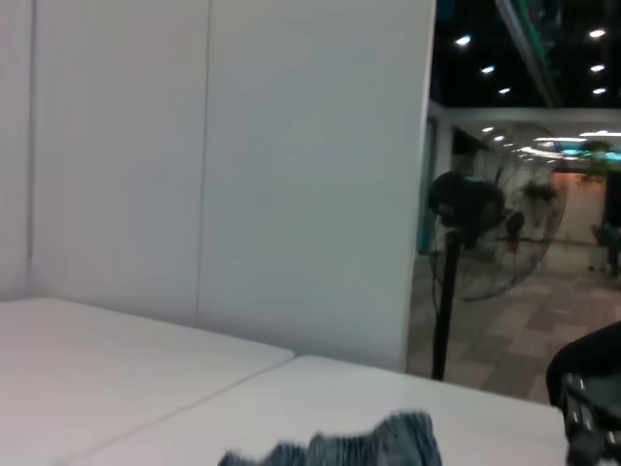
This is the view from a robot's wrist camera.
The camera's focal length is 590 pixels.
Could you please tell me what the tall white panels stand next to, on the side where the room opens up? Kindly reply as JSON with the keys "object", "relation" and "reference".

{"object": "white panels", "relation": "next to", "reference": "standing fan"}

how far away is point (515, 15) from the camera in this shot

4511 mm

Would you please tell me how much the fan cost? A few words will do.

Sorry, the photo can't show that.

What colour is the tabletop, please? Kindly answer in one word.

White

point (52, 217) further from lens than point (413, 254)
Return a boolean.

true

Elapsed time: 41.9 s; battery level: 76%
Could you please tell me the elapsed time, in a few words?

It is 41.9 s.

